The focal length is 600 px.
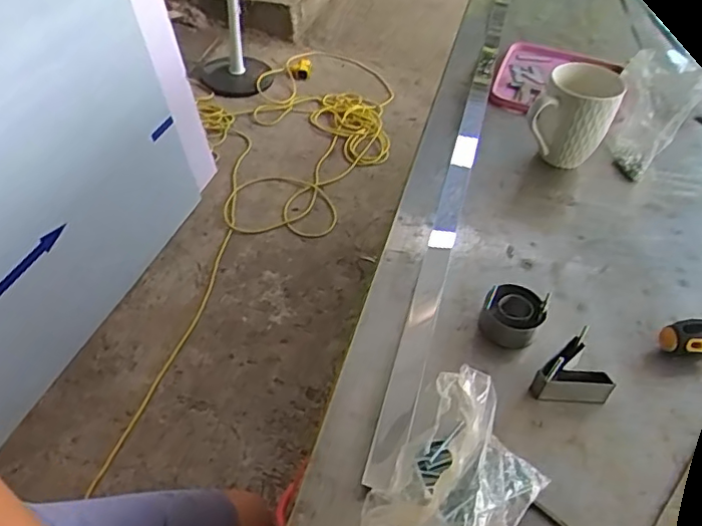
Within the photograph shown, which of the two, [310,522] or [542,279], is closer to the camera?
[310,522]

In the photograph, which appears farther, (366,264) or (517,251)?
(366,264)

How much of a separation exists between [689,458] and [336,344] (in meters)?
1.04

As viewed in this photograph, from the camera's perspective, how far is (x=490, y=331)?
540mm

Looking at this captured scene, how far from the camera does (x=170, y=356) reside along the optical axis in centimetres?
141.5

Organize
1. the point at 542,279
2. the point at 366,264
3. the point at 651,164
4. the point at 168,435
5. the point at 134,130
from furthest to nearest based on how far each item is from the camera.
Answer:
the point at 366,264, the point at 134,130, the point at 168,435, the point at 651,164, the point at 542,279

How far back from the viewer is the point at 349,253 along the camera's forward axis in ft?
5.63

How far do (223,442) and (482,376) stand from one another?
0.99 meters

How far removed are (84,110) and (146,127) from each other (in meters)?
0.15

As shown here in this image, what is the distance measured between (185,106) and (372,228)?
0.63 m

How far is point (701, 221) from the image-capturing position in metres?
0.70

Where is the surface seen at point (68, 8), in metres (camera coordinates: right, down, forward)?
(-0.647, -0.583, 1.380)

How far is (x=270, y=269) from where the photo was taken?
1.62m

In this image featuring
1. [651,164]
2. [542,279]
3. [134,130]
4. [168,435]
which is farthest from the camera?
[134,130]

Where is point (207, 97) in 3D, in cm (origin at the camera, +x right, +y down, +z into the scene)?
(-52.0, -59.6, 217.5)

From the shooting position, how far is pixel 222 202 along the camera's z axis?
1815 mm

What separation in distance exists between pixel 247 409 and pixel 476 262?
0.87m

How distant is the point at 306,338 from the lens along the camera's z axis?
149.1 cm

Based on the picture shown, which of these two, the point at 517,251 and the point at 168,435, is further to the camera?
the point at 168,435

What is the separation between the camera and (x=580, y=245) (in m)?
0.65

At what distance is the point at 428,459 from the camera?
0.45 metres

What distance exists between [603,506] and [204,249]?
1.44m

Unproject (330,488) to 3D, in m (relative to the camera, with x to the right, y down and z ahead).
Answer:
(-0.015, 0.166, 0.444)
